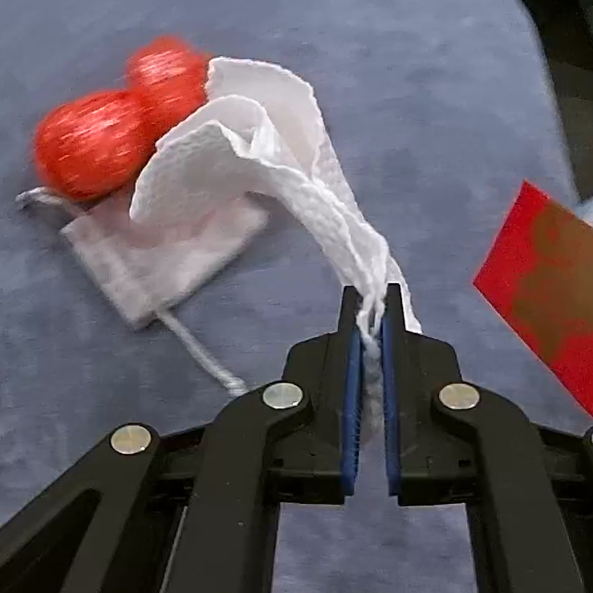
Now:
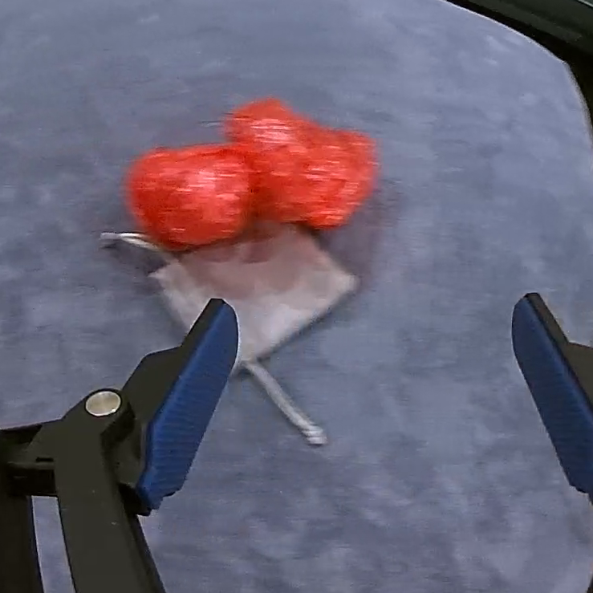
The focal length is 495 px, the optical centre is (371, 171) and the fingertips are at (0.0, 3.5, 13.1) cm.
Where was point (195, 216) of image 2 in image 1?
[88, 160]
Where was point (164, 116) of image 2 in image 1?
[78, 74]
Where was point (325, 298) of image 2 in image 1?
[237, 238]
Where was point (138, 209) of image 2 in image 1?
[41, 163]
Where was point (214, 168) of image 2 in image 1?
[108, 110]
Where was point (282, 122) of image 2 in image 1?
[176, 54]
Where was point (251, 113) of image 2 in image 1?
[147, 51]
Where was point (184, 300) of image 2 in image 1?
[92, 253]
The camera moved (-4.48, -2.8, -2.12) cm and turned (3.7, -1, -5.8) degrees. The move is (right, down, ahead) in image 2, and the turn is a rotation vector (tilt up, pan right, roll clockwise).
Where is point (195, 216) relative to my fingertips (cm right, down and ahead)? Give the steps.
Match in image 1: (88, 160)
Lens distortion: too large to triangulate
Depth ≈ 24.1 cm
Right of the camera ≈ -9.0 cm
Down from the camera ≈ 2.3 cm
Offset = (right, down, depth) - fingertips = (-9.0, 2.3, 24.1) - (0.0, 3.5, 13.1) = (-9.0, -1.2, 11.0) cm
If I closed now, would that point be between the fingertips? no
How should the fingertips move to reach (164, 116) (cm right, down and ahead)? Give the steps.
Match in image 1: (78, 74)
Lens distortion: too large to triangulate
Depth ≈ 31.8 cm
Right of the camera ≈ -14.3 cm
Down from the camera ≈ -3.7 cm
Offset = (right, down, depth) - fingertips = (-14.3, -3.7, 31.8) - (0.0, 3.5, 13.1) = (-14.3, -7.2, 18.7) cm
If I closed now, would that point be between the fingertips? no
